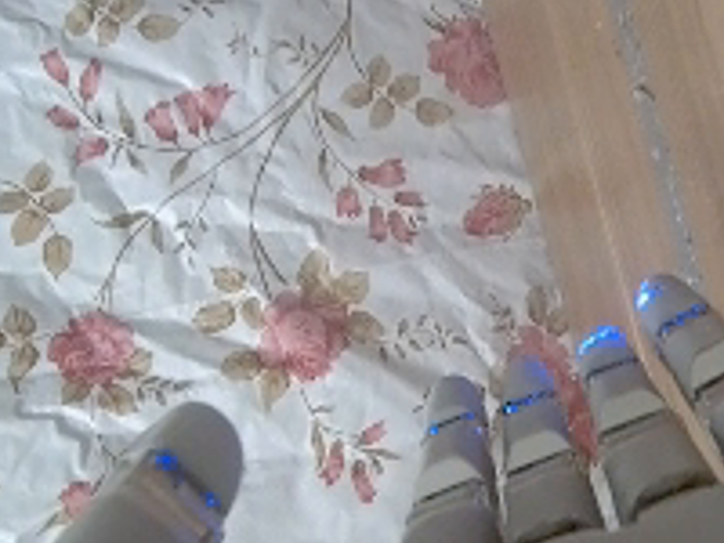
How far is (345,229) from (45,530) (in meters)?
0.240

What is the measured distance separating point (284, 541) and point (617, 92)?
318 millimetres

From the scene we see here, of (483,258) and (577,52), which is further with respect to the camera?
(483,258)

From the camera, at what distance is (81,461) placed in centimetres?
51.4

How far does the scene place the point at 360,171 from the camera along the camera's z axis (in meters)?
0.549

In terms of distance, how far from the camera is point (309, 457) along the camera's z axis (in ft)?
1.673

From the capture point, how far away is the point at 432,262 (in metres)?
0.537

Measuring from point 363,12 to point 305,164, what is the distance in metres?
0.106

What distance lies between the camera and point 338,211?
544 mm

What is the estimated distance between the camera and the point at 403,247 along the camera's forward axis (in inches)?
21.20

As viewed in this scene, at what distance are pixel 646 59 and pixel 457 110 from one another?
0.933 feet

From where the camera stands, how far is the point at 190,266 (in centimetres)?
54.5

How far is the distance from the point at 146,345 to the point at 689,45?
38.9 centimetres

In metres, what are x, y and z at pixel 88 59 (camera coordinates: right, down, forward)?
(-0.165, -0.121, 0.576)

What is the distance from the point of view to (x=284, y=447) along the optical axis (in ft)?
1.683

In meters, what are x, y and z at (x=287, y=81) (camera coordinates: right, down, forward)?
(-0.042, -0.112, 0.563)

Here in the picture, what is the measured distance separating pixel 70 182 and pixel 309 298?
0.541 ft

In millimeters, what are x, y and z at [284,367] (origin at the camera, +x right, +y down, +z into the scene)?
(-43, 57, 522)

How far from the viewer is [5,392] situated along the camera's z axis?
53.1 centimetres
